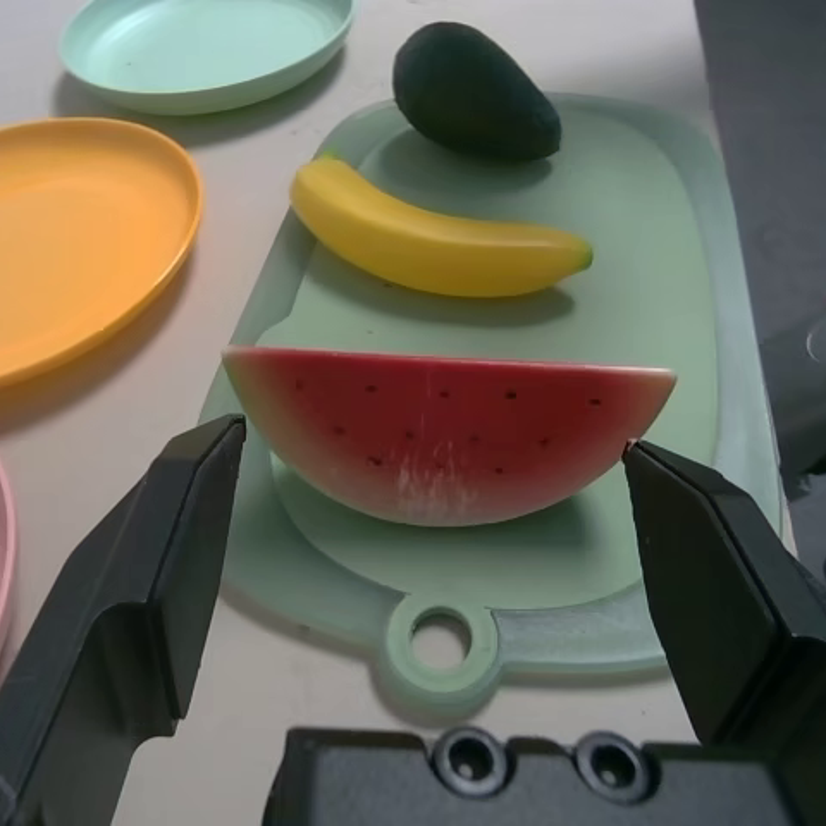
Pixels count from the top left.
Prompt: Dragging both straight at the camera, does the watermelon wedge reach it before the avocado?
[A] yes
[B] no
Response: A

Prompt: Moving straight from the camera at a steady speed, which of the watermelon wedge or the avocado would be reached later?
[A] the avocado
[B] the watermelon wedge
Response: A

